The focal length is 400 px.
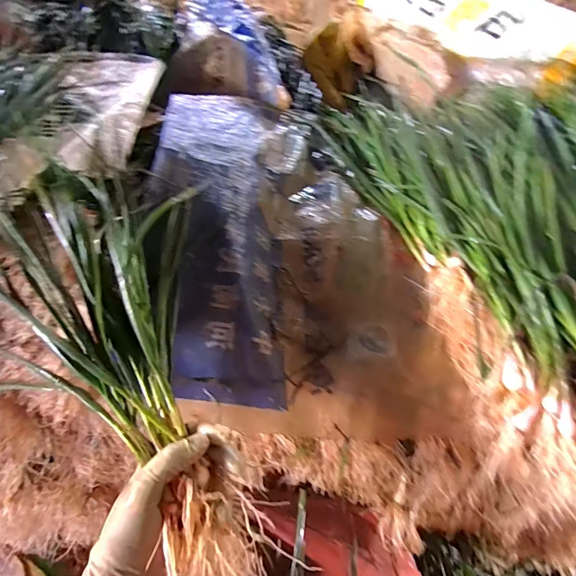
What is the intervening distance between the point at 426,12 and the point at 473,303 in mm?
706

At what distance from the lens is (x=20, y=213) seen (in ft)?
1.429

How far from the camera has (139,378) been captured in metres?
0.352

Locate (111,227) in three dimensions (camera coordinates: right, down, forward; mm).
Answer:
(-186, -64, 407)

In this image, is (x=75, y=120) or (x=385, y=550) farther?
(x=75, y=120)

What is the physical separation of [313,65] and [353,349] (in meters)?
0.762

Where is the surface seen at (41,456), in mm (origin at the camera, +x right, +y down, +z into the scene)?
(-343, 234, 532)

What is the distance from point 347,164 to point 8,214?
511 millimetres

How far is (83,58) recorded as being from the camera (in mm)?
775

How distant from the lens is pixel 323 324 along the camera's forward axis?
1.638 ft

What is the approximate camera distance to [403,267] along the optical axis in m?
0.533

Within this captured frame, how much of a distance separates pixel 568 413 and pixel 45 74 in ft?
2.996

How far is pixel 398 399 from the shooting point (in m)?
0.463

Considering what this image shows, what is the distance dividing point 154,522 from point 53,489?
387 millimetres

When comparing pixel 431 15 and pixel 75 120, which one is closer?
pixel 75 120

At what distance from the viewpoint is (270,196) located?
0.588 metres

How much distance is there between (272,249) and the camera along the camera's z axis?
0.548 m

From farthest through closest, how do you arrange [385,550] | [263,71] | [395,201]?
[263,71] → [395,201] → [385,550]

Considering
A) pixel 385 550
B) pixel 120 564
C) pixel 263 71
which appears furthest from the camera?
pixel 263 71

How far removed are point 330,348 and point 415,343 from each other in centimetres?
10.0

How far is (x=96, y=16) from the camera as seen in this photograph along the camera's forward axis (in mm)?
916

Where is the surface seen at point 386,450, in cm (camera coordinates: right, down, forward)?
(11.5, 19.2, 47.6)

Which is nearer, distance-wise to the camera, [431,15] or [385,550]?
[385,550]
